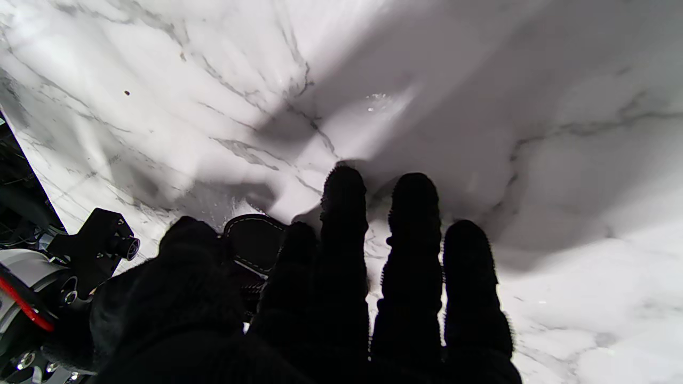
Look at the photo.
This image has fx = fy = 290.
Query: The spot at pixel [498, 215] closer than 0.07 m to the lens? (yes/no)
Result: no
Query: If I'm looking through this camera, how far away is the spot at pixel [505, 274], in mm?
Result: 129 mm
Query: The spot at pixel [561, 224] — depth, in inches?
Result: 3.9 in
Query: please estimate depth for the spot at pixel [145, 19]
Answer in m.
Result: 0.110 m
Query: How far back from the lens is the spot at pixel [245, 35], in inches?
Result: 3.9 in
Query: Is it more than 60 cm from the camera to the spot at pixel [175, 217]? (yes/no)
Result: no
